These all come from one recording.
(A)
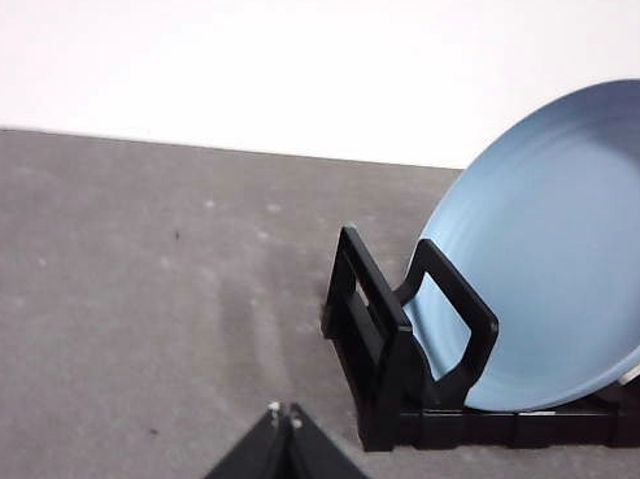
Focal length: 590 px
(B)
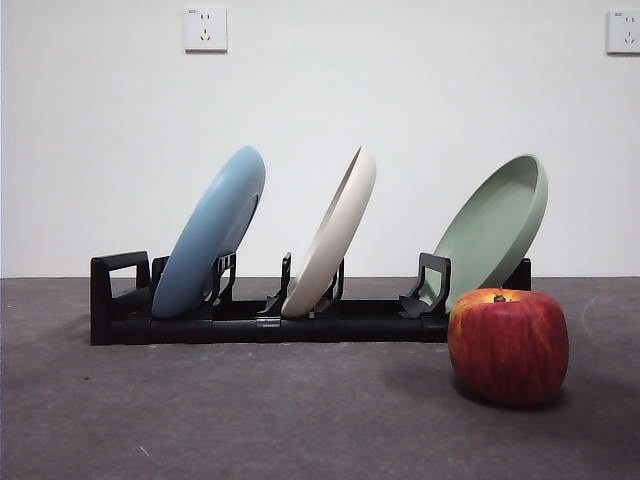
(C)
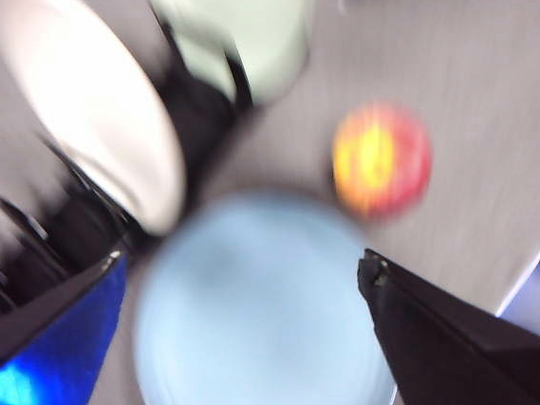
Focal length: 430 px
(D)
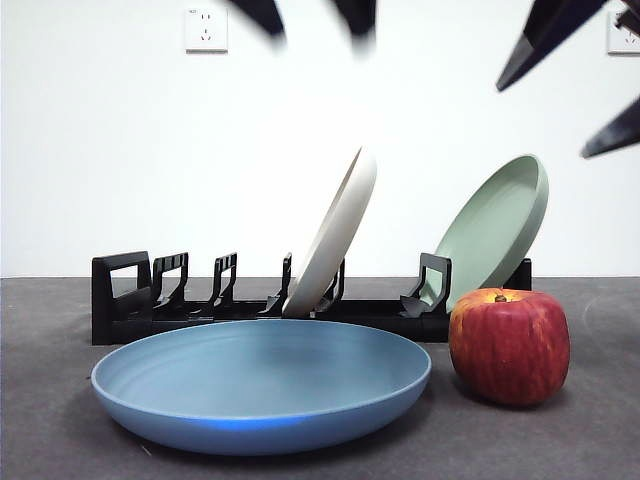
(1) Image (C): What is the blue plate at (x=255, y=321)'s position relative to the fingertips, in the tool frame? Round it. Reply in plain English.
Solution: Relative to the gripper's fingertips, the blue plate at (x=255, y=321) is positioned 1cm right, 14cm down and 15cm forward.
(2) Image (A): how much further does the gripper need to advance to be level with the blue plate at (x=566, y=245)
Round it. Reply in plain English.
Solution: The forward distance from the fingertips along the approach axis to the blue plate at (x=566, y=245) is 22cm.
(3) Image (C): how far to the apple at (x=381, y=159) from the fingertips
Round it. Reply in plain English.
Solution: The apple at (x=381, y=159) lies roughly 17cm from the fingertips.
